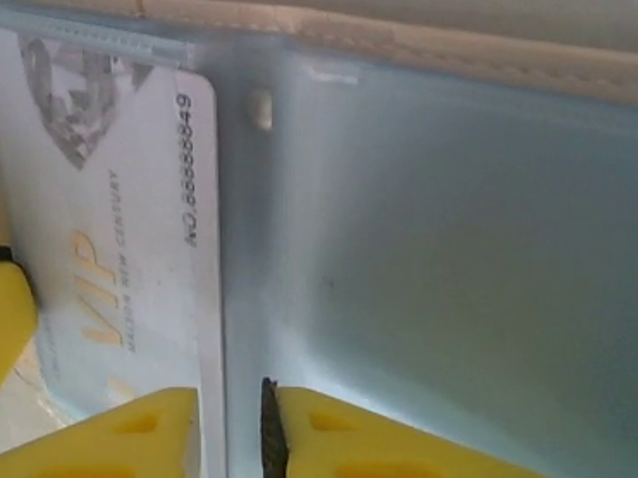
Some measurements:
Are my finger tips less than 2 centimeters off from the white card at (131, 217)? Return a boolean.

false

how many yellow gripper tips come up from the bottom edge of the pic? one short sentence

there are two yellow gripper tips at the bottom edge.

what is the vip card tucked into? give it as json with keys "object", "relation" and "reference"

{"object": "vip card", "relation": "in", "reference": "clear plastic sleeve"}

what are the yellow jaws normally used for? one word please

gripping

